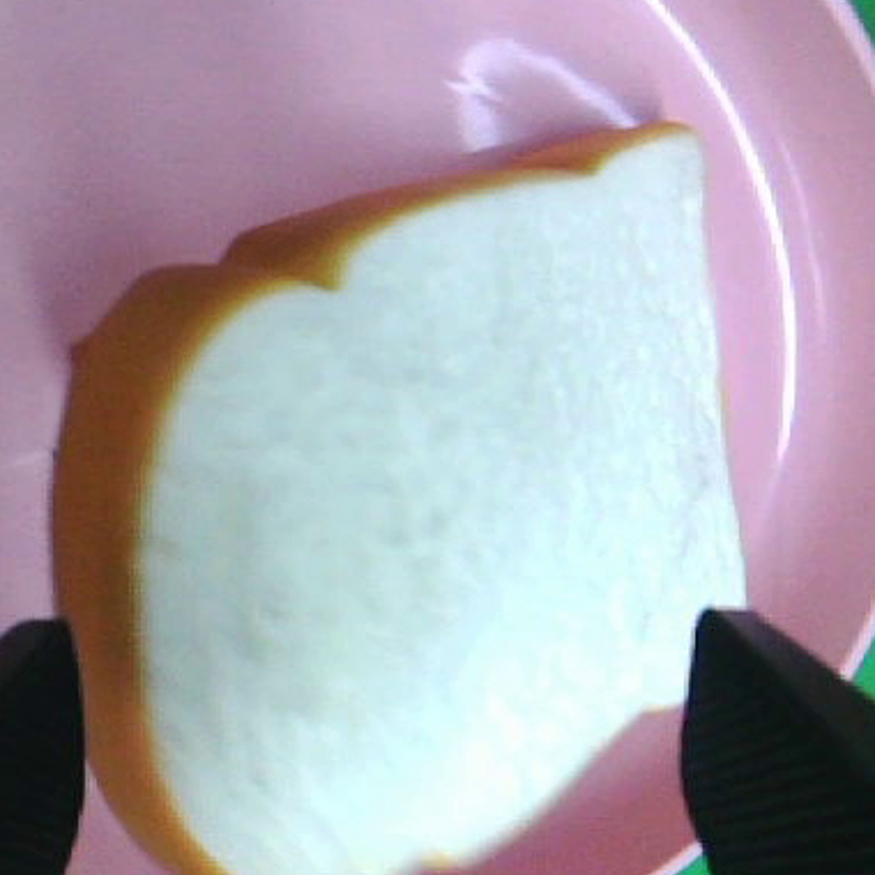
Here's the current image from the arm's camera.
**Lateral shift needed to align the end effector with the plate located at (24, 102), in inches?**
2.2 to the left

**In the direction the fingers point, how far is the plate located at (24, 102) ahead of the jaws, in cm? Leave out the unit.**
8.5

